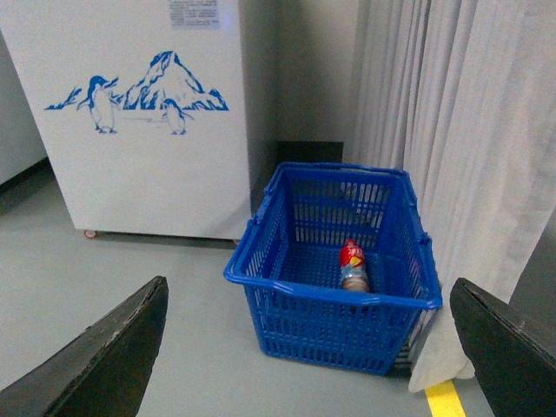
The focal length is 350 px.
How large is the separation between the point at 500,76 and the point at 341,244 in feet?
1.954

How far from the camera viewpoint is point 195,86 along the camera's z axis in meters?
0.705

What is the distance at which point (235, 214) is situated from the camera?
2.862 feet

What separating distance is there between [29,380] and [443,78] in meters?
0.597

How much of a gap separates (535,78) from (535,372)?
0.380 m

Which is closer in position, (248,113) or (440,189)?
(440,189)

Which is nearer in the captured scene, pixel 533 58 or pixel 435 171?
pixel 533 58

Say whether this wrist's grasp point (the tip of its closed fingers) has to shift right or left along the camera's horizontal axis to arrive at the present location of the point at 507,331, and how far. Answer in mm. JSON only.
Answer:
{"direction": "right", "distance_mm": 44}

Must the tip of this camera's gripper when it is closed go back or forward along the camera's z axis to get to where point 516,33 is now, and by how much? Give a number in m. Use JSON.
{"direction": "forward", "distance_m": 0.241}

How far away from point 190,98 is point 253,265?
37.0cm

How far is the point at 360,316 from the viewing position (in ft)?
1.858

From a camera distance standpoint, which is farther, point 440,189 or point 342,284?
point 342,284

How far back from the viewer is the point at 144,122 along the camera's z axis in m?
0.760

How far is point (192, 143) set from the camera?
775 mm

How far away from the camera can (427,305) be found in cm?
48.5

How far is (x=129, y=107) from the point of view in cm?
74.4

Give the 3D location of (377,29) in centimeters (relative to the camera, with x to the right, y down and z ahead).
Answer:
(24.9, -46.2, 86.4)

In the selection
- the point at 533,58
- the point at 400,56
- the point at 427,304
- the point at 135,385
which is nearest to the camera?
the point at 135,385

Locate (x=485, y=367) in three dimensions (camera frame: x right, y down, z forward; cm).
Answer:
(5.2, 3.9, 8.6)

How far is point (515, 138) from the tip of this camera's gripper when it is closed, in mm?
384

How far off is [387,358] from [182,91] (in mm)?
652

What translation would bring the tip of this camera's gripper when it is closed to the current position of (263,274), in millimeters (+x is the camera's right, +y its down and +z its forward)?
(-38, 103, 610)

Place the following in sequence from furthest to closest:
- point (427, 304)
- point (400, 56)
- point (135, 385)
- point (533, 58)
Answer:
point (400, 56) → point (427, 304) → point (533, 58) → point (135, 385)

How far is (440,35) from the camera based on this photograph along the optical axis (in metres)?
0.526

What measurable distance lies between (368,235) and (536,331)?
2.721 ft

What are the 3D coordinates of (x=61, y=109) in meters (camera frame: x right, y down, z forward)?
(-0.483, -0.229, 0.763)

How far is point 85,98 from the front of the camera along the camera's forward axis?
2.441 ft
